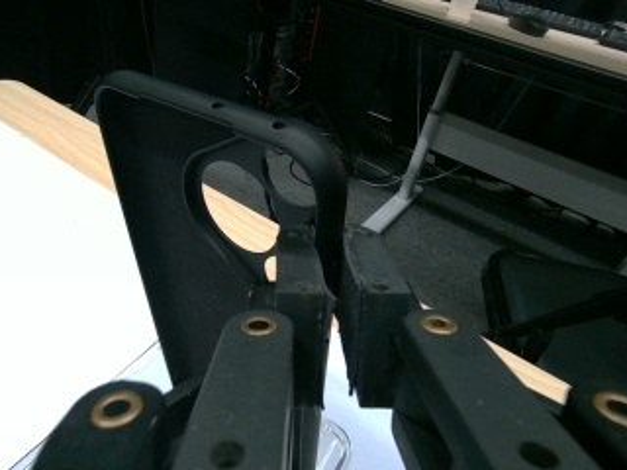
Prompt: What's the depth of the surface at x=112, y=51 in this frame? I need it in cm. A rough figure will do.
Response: 138

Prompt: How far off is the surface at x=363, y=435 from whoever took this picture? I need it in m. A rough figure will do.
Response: 0.26

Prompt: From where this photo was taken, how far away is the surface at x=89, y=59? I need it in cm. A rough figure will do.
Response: 141

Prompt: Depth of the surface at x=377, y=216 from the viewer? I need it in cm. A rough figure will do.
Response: 159

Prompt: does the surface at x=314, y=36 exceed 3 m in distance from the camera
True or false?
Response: False

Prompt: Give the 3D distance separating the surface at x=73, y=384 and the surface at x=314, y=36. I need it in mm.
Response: 1846

